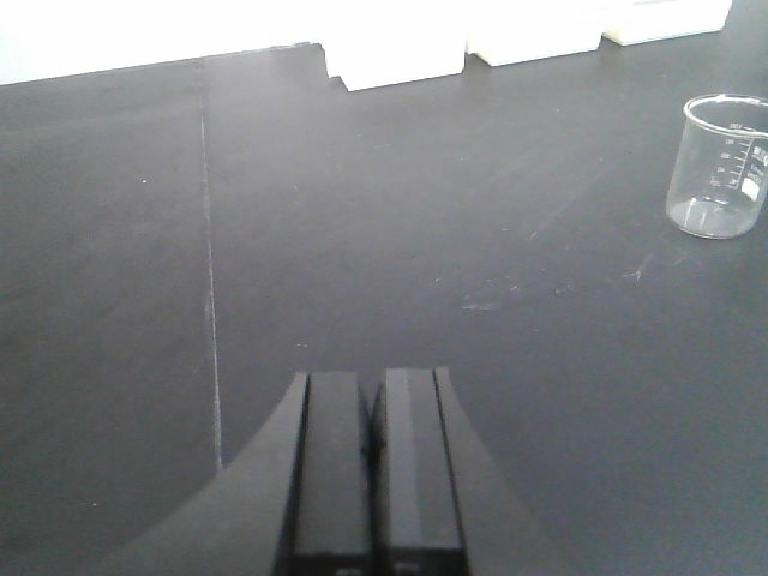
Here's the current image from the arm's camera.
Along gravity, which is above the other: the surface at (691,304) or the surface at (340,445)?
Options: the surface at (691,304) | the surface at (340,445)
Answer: the surface at (340,445)
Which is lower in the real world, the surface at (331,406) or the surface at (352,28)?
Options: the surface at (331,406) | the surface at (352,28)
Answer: the surface at (352,28)
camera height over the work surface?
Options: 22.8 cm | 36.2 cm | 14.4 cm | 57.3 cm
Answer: 22.8 cm
